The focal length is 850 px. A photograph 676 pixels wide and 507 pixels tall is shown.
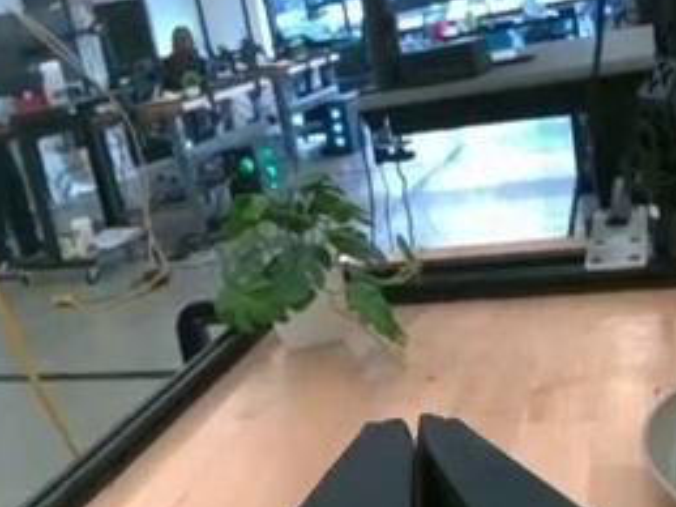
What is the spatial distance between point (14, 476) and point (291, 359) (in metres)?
1.786

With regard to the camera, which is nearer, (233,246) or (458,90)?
(233,246)

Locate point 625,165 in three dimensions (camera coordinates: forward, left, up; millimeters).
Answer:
(715, -240, 73)

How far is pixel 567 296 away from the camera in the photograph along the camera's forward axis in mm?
725

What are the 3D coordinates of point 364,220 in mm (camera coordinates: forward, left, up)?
(731, -22, 27)

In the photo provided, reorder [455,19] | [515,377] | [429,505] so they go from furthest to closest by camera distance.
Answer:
[455,19] → [515,377] → [429,505]

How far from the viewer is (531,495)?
3.17 inches

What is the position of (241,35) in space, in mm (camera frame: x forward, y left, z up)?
(4677, 533, 1191)

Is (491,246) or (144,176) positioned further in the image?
(144,176)

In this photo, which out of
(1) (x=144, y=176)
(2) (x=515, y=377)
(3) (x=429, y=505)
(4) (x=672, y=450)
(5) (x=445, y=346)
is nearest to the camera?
(3) (x=429, y=505)

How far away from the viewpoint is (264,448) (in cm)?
55.2

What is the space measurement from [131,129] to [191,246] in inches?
24.19

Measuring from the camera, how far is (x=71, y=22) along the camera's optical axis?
4.208m

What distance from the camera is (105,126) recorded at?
158.44 inches

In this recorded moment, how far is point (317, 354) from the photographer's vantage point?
0.697 meters

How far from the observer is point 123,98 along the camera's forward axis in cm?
401.1

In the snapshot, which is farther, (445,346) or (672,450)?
(445,346)

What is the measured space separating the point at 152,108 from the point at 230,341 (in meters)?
3.456

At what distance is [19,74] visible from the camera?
4088 mm

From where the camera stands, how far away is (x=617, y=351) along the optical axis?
0.602m

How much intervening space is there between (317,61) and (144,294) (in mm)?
1621

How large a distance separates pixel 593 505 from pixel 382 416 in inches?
6.86

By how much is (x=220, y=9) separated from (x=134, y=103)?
0.912 meters
